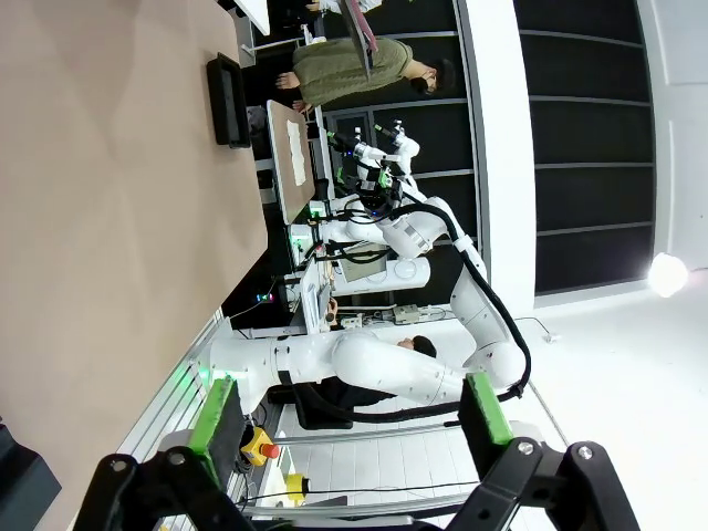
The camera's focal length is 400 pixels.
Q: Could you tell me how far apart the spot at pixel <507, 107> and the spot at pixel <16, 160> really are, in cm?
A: 486.7 centimetres
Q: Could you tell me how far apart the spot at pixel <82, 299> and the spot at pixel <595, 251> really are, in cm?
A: 595.7 centimetres
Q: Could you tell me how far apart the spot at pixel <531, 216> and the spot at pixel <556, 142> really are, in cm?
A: 105.1 centimetres
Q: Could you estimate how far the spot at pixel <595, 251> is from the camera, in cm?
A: 497.6 centimetres
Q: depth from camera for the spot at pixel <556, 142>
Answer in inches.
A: 177.7 inches
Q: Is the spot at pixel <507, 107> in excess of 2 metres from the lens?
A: yes
